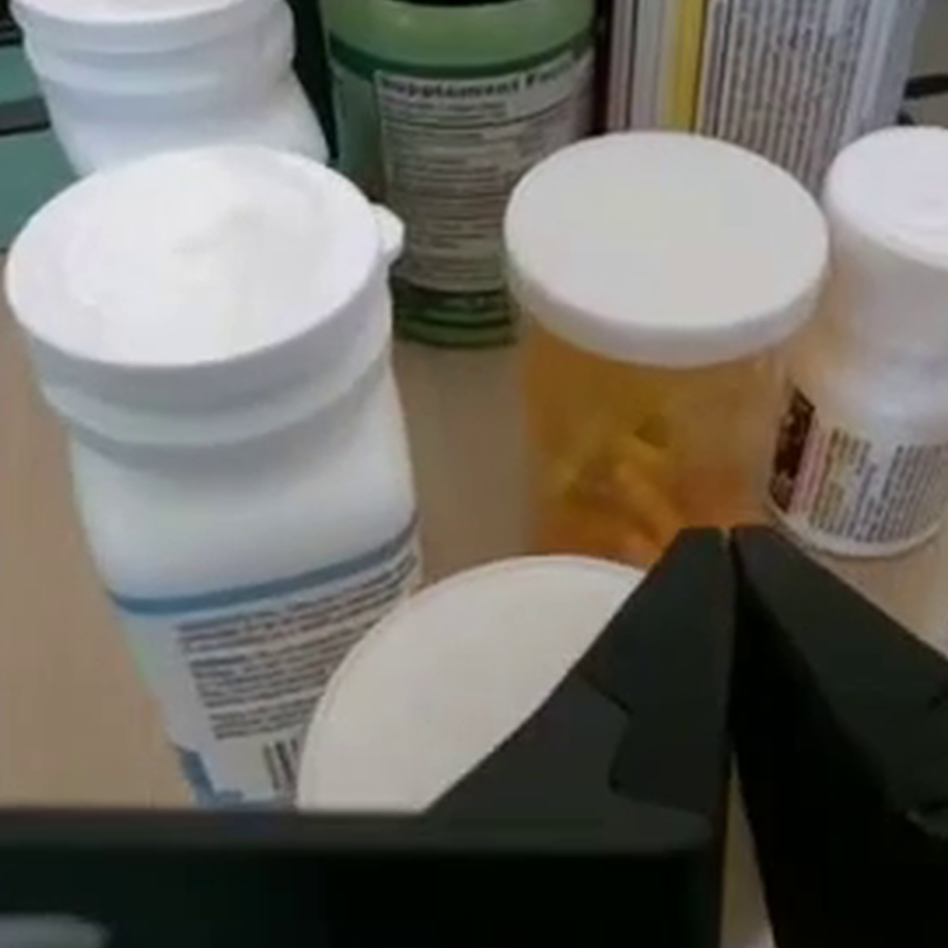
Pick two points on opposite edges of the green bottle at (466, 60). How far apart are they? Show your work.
Real span ≈ 4.6 cm
Endpoints: (332, 64), (587, 57)
Apparent span = sqrt((587 - 332)^2 + (64 - 57)^2) = 255 px
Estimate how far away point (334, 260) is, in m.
0.115
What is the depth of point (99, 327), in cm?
10.7
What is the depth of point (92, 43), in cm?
15.8
